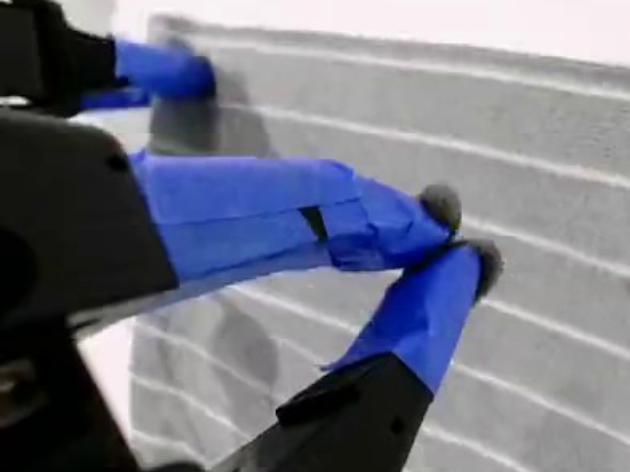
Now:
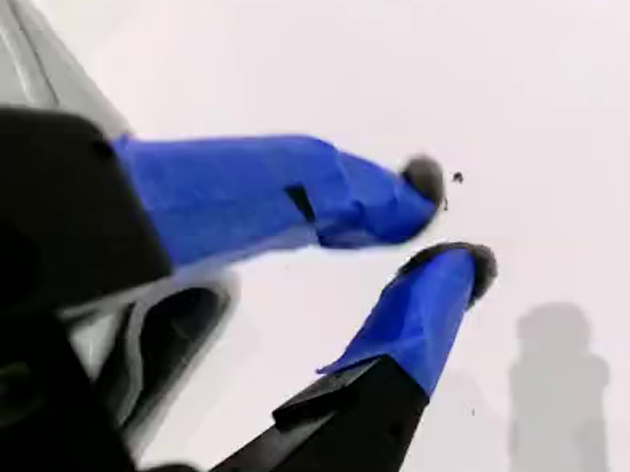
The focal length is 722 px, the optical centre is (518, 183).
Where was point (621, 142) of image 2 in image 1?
out of view
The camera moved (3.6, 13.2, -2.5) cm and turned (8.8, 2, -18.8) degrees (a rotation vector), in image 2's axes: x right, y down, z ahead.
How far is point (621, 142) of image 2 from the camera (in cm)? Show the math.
Same point in image 1: out of view, so can't triangulate
Depth ~ 18.8 cm
